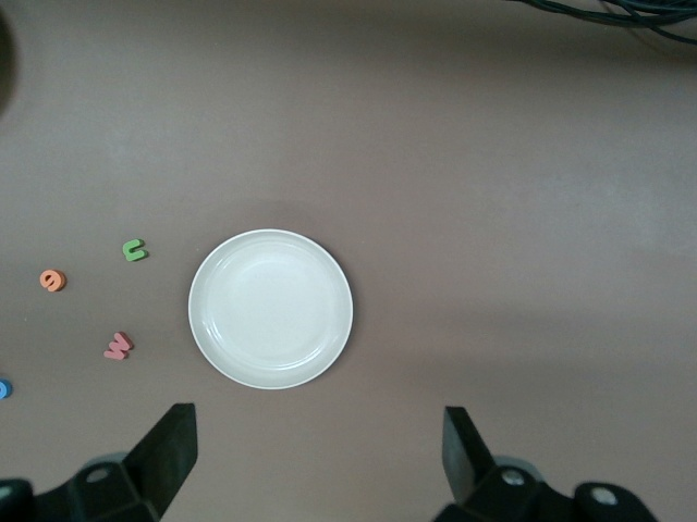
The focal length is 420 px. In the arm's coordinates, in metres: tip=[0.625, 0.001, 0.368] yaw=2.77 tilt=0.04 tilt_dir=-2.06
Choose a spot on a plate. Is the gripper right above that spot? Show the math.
Plate: pixel (269, 298)
Where the gripper would land: (338, 289)
Gap right in the picture ~ -0.087 m
Gap up in the picture ~ -0.011 m
Picture right, in the arm's axes = (cos(yaw), sin(yaw)) = (cos(2.77), sin(2.77)) = (-0.932, 0.363)
Picture up, in the arm's axes = (-sin(yaw), cos(yaw)) = (-0.363, -0.932)
Move = gap right * picture right + gap up * picture up = -0.087 * (-0.932, 0.363) + (-0.011) * (-0.363, -0.932) = (0.085, -0.021) m
Goal = tip + move = (0.625, 0.001) + (0.085, -0.021) = (0.710, -0.020) m
Distance to move = sqrt(0.085**2 + (-0.021)**2) = 0.088 m
Lined up (within 0.02 m)? 0.088 >= 0.02, so no
